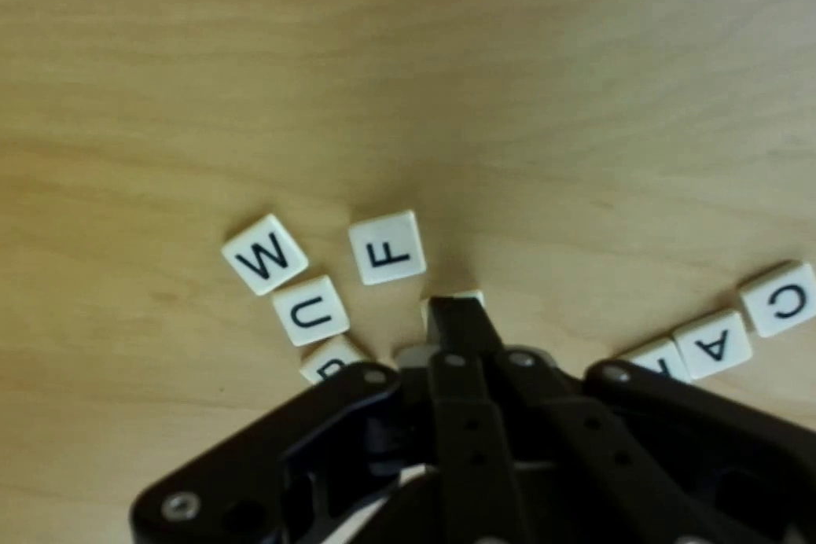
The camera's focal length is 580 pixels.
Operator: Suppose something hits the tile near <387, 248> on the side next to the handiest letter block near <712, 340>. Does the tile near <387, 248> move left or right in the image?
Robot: Left
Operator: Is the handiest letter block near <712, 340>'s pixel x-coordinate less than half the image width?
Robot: No
